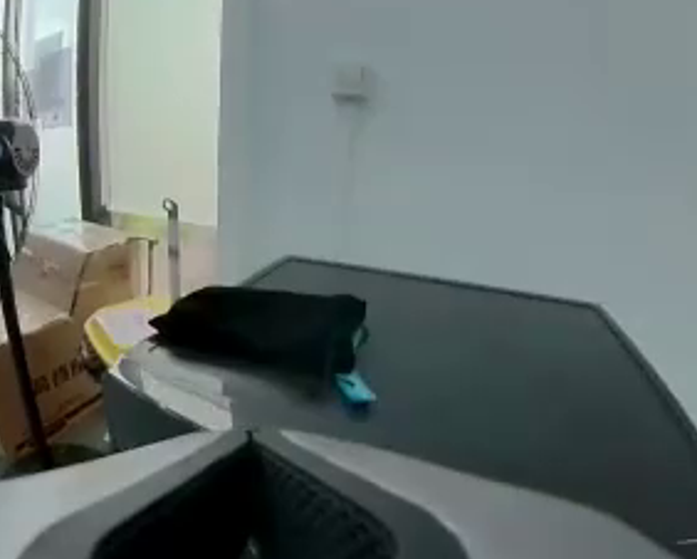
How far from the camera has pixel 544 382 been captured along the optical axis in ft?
1.37

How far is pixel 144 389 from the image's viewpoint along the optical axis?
1.030 feet

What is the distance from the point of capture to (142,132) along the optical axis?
4.401 feet

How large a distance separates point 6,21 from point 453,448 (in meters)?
2.79

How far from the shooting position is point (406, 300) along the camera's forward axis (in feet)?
1.95

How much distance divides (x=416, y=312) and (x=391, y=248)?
408 millimetres

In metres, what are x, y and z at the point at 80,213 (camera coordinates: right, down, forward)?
(-1.321, -0.319, 1.534)

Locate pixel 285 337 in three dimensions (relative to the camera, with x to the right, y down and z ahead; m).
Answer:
(-0.065, 0.063, 0.396)

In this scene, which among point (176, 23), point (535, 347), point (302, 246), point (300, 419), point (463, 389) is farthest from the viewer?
point (176, 23)

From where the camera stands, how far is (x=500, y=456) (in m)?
0.31

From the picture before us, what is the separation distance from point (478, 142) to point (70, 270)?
1297mm

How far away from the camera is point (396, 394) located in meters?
0.37

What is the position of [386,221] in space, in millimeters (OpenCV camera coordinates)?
(96, -140, 928)

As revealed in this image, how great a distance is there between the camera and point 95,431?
1.15 meters

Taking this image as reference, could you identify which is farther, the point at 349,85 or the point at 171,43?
the point at 171,43

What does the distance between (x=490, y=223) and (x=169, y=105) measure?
4.044ft

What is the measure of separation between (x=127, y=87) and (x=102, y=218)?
638mm

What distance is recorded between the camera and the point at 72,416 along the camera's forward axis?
1115mm

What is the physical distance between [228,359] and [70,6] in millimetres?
2021

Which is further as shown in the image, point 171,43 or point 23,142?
point 171,43

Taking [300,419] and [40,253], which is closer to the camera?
[300,419]

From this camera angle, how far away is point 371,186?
35.89 inches

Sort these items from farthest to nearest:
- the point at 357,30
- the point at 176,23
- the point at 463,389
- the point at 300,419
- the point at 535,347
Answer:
the point at 176,23
the point at 357,30
the point at 535,347
the point at 463,389
the point at 300,419
